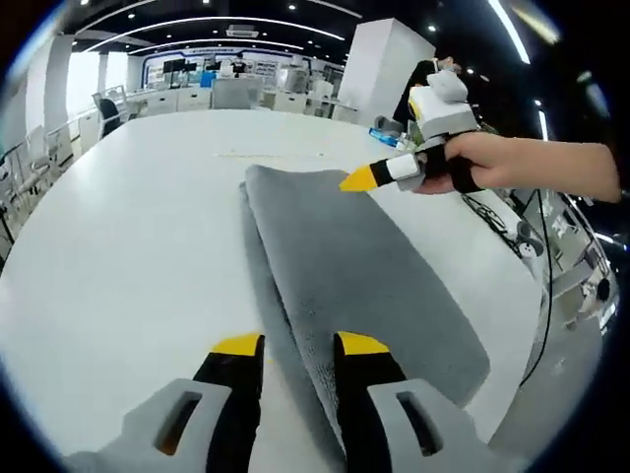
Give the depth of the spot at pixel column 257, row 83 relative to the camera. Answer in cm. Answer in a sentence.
The spot at pixel column 257, row 83 sits 186 cm from the camera.
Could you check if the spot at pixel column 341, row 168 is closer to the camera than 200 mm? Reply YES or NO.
NO
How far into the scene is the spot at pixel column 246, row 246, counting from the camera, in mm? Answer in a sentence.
Relative to the camera, the spot at pixel column 246, row 246 sits at a depth of 200 mm.
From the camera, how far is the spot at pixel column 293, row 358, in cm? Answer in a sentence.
The z-distance from the camera to the spot at pixel column 293, row 358 is 13 cm.
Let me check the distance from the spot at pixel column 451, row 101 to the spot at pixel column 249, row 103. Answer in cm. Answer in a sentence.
Going straight from the spot at pixel column 451, row 101 to the spot at pixel column 249, row 103 covers 236 cm.
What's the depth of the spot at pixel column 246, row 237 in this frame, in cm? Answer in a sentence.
The z-distance from the camera to the spot at pixel column 246, row 237 is 21 cm.
